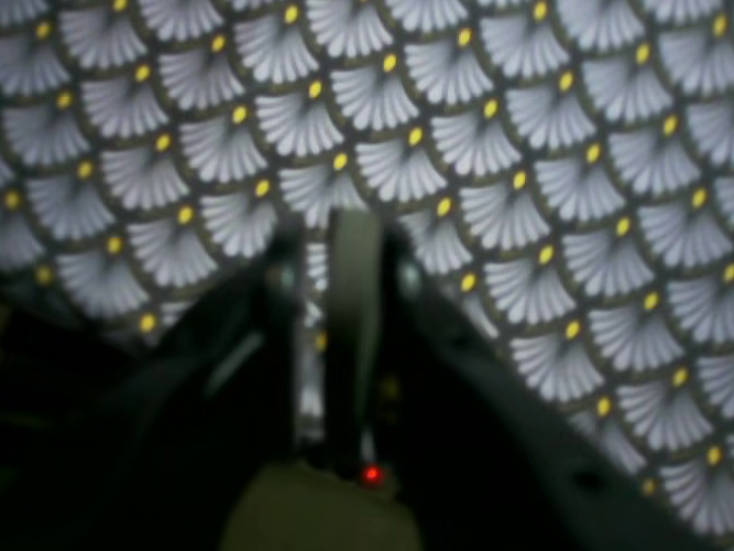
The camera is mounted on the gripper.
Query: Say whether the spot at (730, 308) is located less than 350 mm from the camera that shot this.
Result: yes
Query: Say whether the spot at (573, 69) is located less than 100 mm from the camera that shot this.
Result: no
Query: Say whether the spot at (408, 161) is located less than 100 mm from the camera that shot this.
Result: no
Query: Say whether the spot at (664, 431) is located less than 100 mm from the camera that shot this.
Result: no
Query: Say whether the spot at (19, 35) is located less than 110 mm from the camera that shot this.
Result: no
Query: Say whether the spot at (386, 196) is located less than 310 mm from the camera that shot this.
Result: yes
